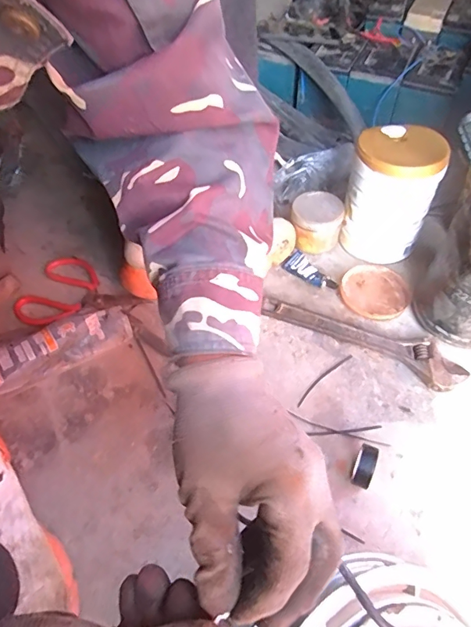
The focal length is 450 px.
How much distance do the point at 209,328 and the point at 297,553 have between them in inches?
5.18

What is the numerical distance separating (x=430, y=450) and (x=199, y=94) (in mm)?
467

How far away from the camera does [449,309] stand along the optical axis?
58.6cm

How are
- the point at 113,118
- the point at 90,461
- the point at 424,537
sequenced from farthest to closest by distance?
the point at 90,461
the point at 424,537
the point at 113,118

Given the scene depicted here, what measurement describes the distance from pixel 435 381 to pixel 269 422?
0.41m

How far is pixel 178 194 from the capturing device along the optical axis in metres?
0.30

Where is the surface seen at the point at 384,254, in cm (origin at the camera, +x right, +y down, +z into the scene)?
(23.9, -9.5, 72.8)

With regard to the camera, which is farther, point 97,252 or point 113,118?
point 97,252

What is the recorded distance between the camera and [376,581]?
0.33m

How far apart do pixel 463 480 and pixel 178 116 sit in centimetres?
48.8

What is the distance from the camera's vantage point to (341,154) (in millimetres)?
863

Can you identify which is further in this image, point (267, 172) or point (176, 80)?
point (267, 172)

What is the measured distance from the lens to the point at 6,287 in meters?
0.69

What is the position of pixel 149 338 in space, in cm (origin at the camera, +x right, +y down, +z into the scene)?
(-12.2, 3.6, 64.7)

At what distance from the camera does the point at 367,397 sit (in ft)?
1.93

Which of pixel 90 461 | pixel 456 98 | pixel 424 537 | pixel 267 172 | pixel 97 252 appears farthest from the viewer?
pixel 456 98

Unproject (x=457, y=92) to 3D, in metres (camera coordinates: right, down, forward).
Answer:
(0.415, -0.415, 0.849)

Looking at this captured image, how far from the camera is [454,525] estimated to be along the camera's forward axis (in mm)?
486

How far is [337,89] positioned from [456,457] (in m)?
0.68

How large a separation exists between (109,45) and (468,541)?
552 mm

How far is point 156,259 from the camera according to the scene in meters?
0.31

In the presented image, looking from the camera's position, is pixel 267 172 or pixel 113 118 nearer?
pixel 113 118

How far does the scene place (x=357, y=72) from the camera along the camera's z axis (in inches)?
34.62
